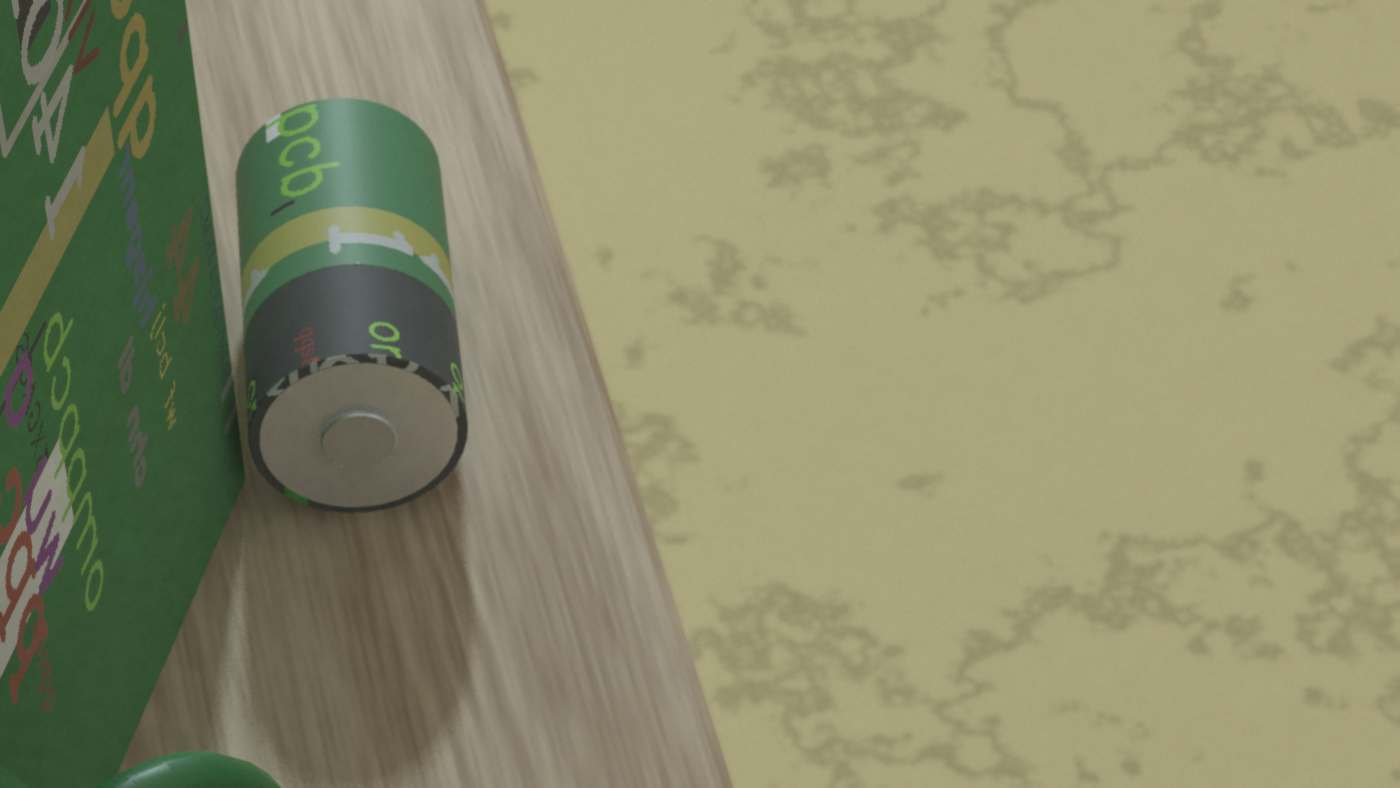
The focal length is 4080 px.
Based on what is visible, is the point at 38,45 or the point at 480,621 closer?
the point at 38,45

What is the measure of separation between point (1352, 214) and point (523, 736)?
4.281 ft

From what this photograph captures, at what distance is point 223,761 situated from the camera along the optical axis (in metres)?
0.49

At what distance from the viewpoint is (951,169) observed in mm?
1875

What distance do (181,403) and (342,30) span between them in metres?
0.14

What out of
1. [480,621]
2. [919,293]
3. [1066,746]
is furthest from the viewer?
[919,293]

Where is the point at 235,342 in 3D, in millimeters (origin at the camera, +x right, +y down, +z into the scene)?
(-74, -8, 653)

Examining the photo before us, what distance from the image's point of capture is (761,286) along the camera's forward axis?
181.8 centimetres

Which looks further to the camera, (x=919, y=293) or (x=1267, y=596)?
(x=919, y=293)

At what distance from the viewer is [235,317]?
0.66 metres

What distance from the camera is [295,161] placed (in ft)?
2.09

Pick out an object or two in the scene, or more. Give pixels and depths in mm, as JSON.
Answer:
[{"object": "battery", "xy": [348, 308], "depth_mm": 609}]

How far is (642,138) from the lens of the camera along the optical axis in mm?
1894

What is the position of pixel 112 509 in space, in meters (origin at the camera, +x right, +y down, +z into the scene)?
(-0.081, 0.016, 0.566)

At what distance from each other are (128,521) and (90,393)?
31 mm

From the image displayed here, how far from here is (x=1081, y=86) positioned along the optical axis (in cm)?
191.8

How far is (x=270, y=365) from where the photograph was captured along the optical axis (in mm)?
608

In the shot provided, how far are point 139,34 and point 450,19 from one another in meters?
0.17
